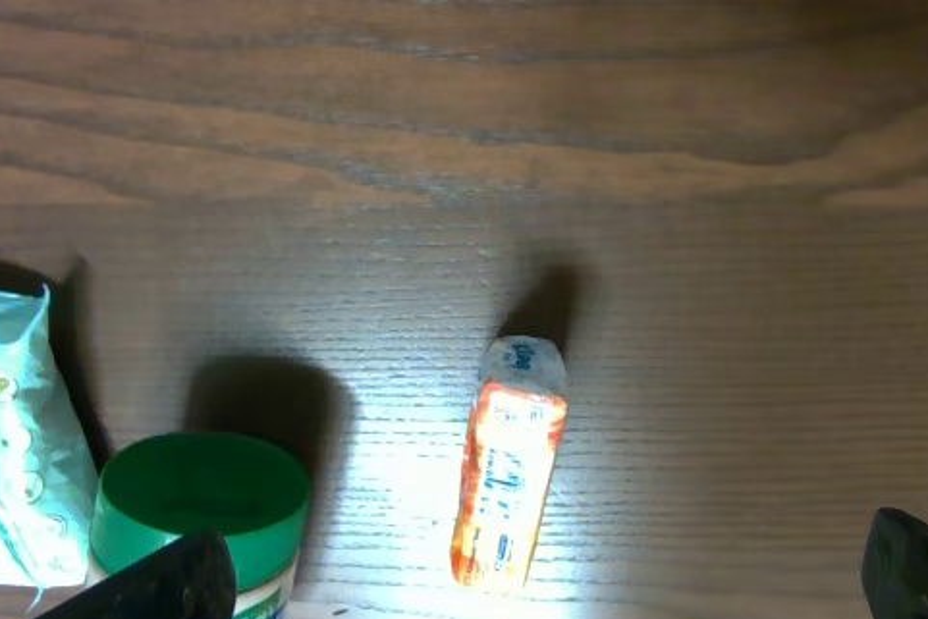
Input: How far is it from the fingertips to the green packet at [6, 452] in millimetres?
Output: 222 millimetres
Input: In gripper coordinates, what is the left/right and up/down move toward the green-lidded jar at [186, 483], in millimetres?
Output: 117 millimetres to the left, 57 millimetres down
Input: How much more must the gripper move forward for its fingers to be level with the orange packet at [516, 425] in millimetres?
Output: 88 millimetres
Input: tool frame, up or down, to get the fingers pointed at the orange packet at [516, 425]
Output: down
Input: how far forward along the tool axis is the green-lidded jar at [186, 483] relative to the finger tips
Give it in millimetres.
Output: 97 millimetres
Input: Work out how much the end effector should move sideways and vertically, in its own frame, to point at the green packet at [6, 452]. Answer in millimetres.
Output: 186 millimetres to the left, 54 millimetres down
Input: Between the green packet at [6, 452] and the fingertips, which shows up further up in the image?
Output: the green packet at [6, 452]
